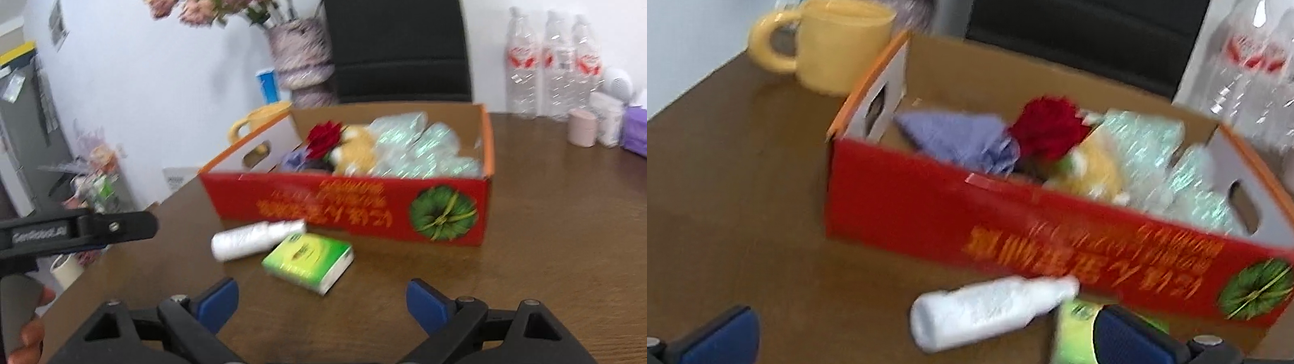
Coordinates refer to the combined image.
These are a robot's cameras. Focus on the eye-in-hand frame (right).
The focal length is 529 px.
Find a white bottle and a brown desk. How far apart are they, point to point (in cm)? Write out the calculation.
White bottle: pixel (988, 312), depth ~ 25.7 cm
Brown desk: pixel (650, 243), depth ~ 28.0 cm
Offset across the image ~ 19.7 cm
Depth offset = 28.0 - 25.7 = 2.3 cm
Total distance = sqrt(offset across the image**2 + depth offset**2) = sqrt(19.7**2 + 2.3**2) = 19.8 cm
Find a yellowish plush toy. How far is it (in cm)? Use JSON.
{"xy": [1095, 166], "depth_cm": 36.5}
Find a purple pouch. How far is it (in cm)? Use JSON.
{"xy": [960, 138], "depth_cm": 41.2}
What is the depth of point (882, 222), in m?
0.31
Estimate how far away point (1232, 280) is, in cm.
29.5
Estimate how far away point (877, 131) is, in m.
0.42
